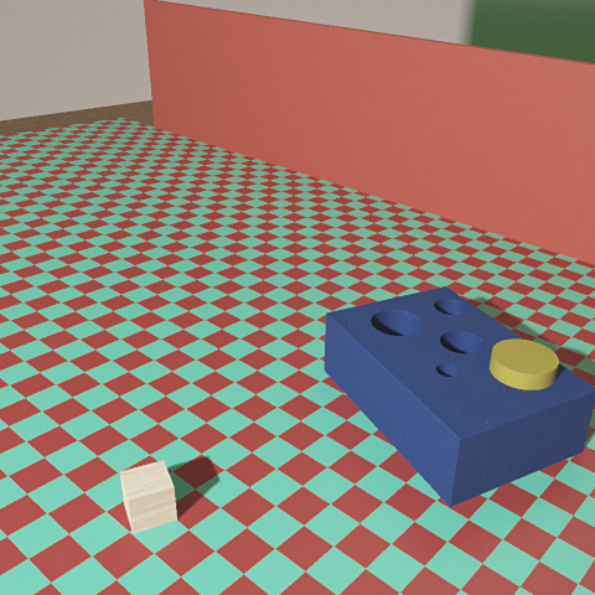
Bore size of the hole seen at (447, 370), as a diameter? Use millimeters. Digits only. 20
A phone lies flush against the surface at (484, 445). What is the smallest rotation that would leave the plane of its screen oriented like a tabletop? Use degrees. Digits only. 90
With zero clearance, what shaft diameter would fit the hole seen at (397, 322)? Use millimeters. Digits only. 49
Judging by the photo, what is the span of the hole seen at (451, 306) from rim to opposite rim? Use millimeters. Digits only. 33
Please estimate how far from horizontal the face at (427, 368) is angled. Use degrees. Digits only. 0
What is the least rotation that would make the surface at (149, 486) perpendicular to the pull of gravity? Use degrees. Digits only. 1
